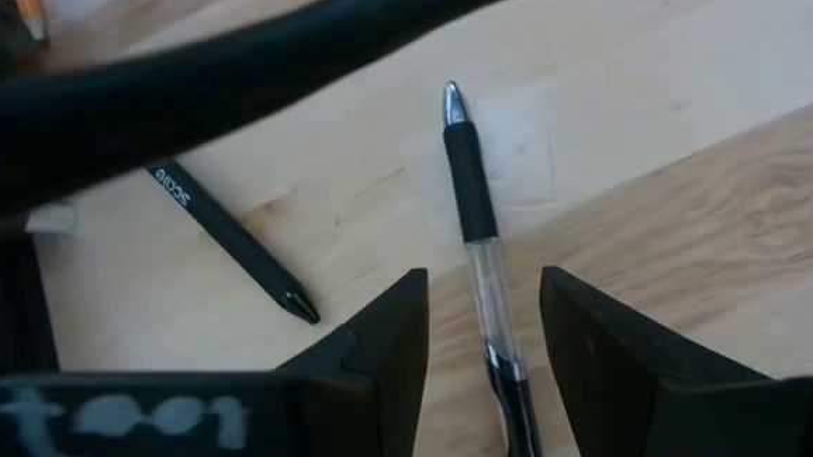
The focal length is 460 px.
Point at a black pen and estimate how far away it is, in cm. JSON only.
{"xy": [505, 360], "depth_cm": 14.5}
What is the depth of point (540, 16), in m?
0.160
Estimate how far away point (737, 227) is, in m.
0.140
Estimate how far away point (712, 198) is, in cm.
14.3
